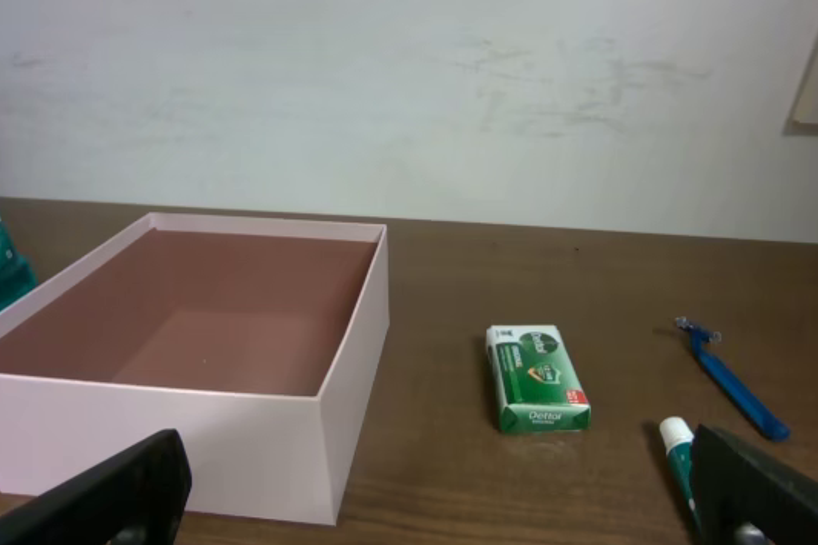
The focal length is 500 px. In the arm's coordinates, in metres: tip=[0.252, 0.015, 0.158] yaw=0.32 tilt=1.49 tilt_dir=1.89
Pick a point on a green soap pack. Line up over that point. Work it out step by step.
Green soap pack: pixel (542, 398)
Where the gripper would land: below the image
Offset right in the image: about 0.076 m
Offset up in the image: about 0.172 m
Image right, in the arm's axes = (cos(yaw), sin(yaw)) = (cos(0.32), sin(0.32)) = (0.949, 0.315)
Image up, in the arm's axes = (-sin(yaw), cos(yaw)) = (-0.315, 0.949)
Move = offset right * image right + offset up * image up = 0.076 * (0.949, 0.315) + 0.172 * (-0.315, 0.949) = (0.018, 0.187) m
Goal = tip + move = (0.252, 0.015) + (0.018, 0.187) = (0.270, 0.202) m
Length of the move = sqrt(0.018^2 + 0.187^2) = 0.188 m
Already lined up (within 0.02 m)? 0.188 >= 0.02, so no
